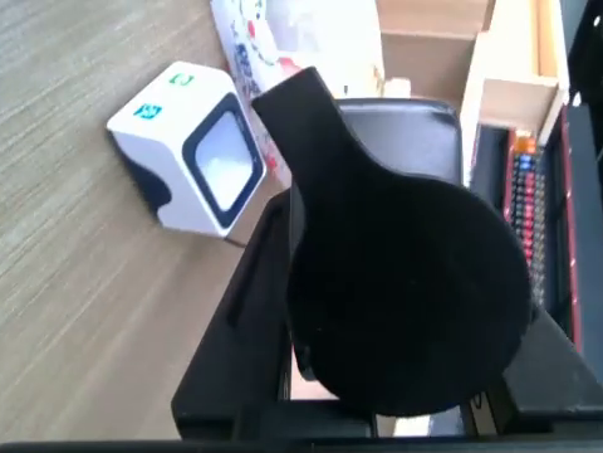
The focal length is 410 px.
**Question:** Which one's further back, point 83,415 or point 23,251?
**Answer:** point 83,415

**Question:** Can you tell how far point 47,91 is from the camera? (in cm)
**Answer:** 25

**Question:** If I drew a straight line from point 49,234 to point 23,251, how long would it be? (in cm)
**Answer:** 2

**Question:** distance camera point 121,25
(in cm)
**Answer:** 29

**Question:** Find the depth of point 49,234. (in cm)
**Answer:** 27

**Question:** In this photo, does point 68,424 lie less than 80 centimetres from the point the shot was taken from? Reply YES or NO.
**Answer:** YES

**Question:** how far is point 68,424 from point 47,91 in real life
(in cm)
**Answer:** 25

